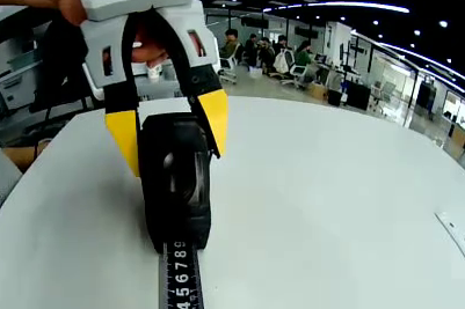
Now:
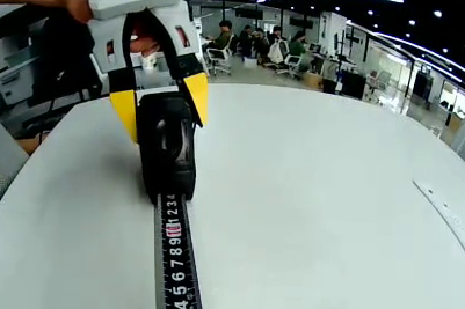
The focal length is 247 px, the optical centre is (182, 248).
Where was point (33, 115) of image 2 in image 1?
[34, 121]
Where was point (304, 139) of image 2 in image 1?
[321, 163]
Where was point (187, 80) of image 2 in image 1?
[202, 98]
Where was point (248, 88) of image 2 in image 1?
[258, 102]
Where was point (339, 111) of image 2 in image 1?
[352, 129]
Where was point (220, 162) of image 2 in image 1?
[233, 192]
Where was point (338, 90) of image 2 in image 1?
[342, 101]
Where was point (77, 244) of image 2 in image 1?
[71, 290]
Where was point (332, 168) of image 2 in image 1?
[351, 198]
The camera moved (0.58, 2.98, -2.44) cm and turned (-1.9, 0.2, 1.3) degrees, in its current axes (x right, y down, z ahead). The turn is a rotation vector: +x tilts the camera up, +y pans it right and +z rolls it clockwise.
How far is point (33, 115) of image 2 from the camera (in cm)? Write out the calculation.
Same point in image 1: (34, 121)
Lens distortion: too large to triangulate
Estimated depth ≈ 87.7 cm
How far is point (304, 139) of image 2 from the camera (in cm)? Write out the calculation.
Same point in image 1: (321, 163)
Lens distortion: too large to triangulate
Estimated depth ≈ 29.6 cm
